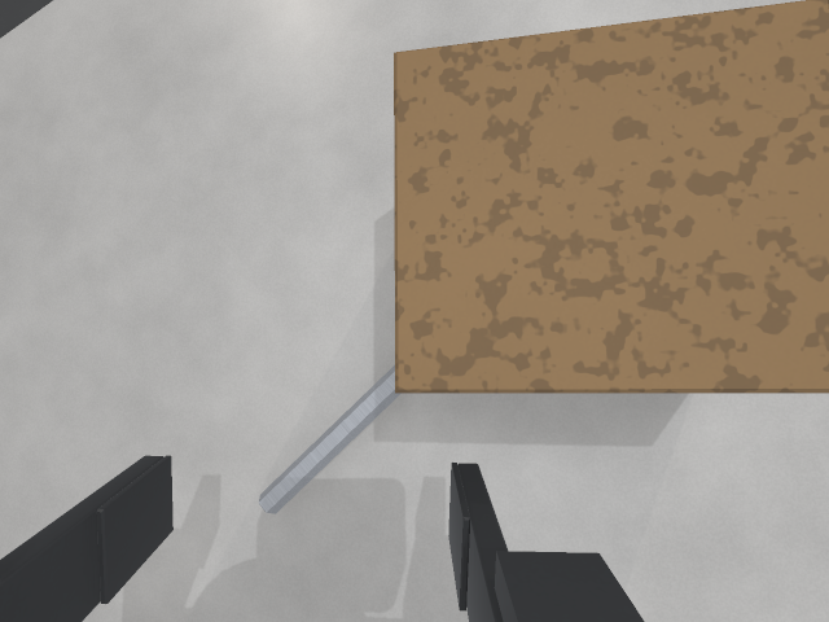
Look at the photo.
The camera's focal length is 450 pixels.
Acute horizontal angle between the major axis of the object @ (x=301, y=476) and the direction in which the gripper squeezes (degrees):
45
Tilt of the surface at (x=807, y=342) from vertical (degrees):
90
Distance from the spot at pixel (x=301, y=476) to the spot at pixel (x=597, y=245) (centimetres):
12
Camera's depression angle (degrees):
78
